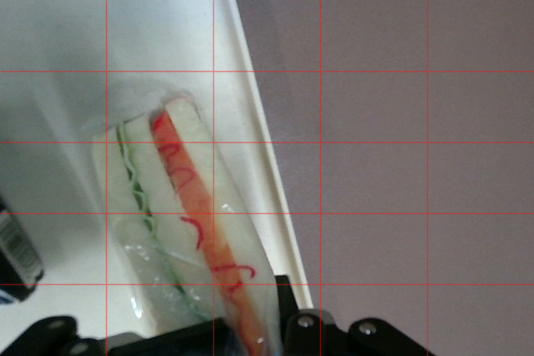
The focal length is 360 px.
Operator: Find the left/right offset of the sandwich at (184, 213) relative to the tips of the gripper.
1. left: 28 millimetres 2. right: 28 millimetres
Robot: 1. left: 28 millimetres
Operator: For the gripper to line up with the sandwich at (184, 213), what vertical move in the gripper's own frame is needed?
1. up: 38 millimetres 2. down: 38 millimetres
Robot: 1. up: 38 millimetres
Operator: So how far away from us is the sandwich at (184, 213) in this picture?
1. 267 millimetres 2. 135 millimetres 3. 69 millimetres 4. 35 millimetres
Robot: 2. 135 millimetres
